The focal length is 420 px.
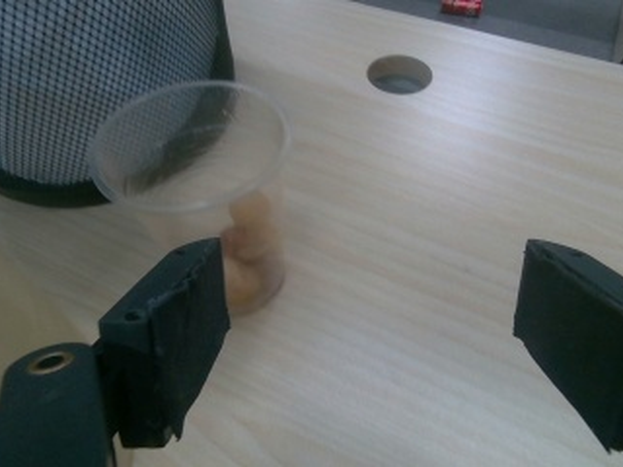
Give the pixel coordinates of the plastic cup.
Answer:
(203, 183)

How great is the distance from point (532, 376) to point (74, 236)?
0.25m

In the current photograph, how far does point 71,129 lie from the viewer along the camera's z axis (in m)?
0.22

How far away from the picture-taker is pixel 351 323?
0.688ft

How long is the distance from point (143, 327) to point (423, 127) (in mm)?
257

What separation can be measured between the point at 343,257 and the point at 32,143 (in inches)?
6.65

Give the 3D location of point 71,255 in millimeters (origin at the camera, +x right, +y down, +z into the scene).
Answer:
(-134, 13, 242)

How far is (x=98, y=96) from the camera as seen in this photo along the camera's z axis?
21.1 cm

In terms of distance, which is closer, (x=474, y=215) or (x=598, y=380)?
(x=598, y=380)

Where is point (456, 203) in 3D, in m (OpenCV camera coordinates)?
(0.086, -0.018, 0.248)

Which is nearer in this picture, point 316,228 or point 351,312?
point 351,312

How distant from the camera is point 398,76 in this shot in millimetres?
330

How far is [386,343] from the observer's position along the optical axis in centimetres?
20.3

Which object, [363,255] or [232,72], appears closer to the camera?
[363,255]

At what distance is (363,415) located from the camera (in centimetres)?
18.6

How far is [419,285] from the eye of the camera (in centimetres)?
21.9

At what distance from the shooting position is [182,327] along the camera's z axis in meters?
0.08

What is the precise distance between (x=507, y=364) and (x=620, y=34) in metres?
1.68
